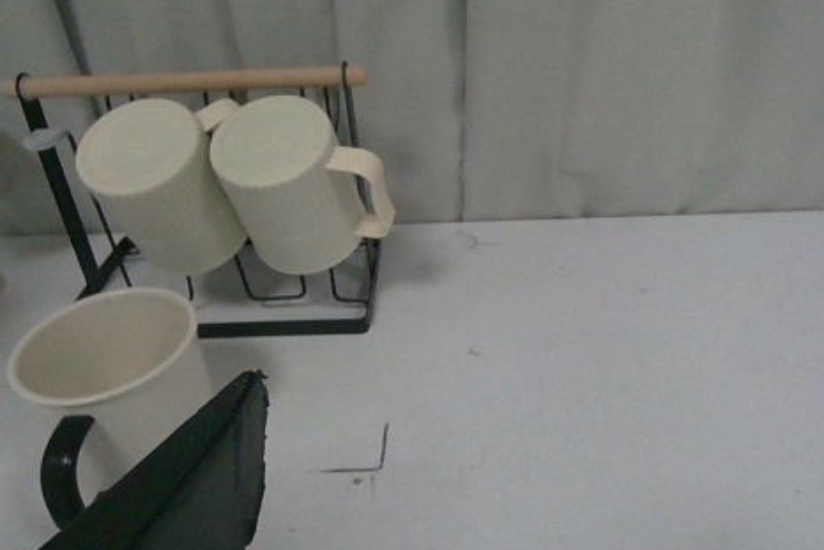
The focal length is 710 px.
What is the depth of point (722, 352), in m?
0.484
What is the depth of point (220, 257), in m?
0.470
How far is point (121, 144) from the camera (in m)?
0.418
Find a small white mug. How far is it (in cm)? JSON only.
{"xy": [142, 163], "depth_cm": 41.0}
